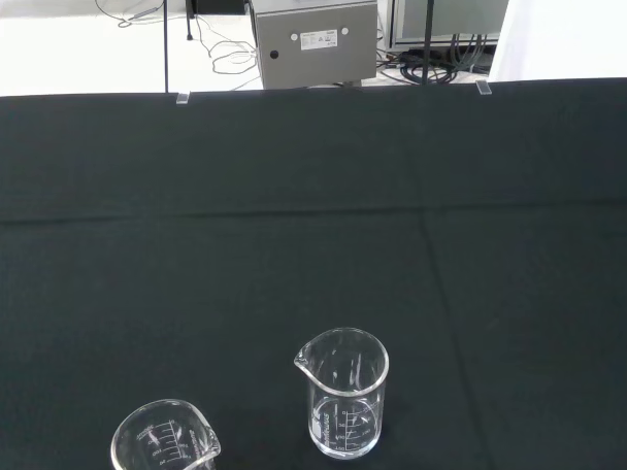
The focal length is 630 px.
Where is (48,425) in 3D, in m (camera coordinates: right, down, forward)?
(-0.237, 0.171, 0.574)

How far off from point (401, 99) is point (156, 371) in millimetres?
620

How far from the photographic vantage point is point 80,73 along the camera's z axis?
2.754 meters

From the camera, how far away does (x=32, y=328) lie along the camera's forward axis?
2.171 ft

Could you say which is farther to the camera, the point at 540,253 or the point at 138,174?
the point at 138,174

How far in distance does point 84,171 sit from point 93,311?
0.277m

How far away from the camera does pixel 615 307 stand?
2.203 feet

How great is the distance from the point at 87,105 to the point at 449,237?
626 millimetres

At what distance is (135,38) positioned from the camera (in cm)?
303.3

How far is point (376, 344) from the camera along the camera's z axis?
20.19 inches

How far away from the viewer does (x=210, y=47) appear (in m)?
2.971

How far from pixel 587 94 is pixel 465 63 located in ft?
5.827

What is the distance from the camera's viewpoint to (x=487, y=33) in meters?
2.603

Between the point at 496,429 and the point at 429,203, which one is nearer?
the point at 496,429

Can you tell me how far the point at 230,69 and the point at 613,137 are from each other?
212.1 cm

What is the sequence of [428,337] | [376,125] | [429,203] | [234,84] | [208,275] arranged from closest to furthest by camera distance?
[428,337], [208,275], [429,203], [376,125], [234,84]

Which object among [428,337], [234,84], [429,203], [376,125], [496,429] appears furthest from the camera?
[234,84]

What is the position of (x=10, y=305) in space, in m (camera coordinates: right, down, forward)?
(-0.325, 0.076, 0.688)

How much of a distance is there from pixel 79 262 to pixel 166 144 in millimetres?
260

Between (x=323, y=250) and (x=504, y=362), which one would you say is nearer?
(x=504, y=362)

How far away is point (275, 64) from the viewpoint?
2394 mm

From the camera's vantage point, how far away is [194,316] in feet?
2.195

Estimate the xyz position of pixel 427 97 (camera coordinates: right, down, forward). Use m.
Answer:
(0.186, -0.226, 1.031)
